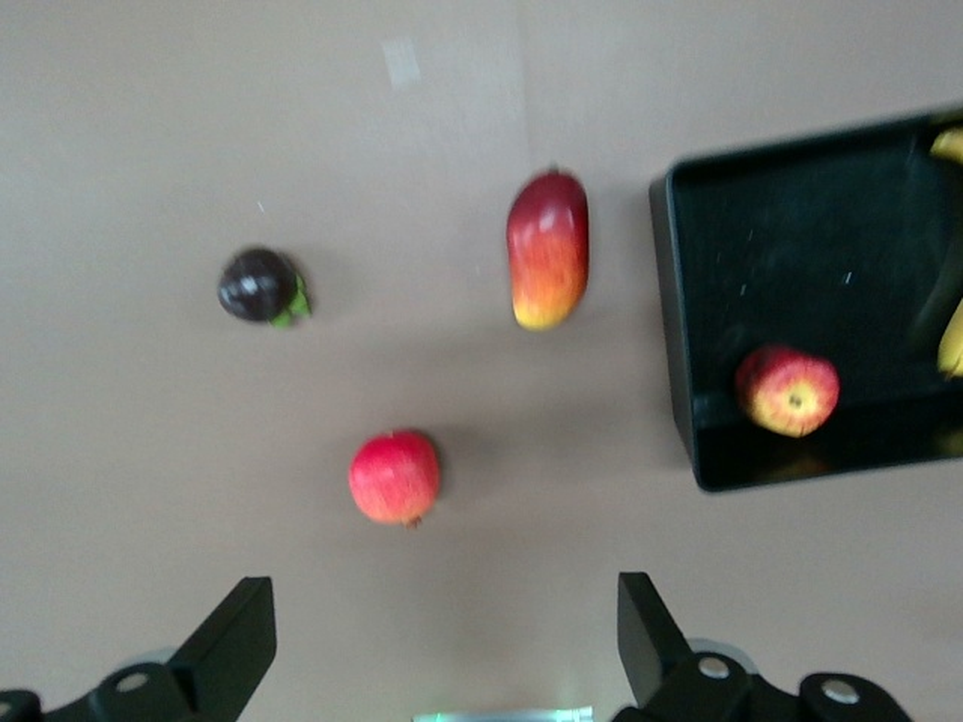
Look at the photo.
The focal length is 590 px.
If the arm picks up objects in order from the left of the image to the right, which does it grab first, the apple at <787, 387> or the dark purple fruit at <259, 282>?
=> The dark purple fruit.
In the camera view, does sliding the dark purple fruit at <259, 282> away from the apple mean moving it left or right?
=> Left.
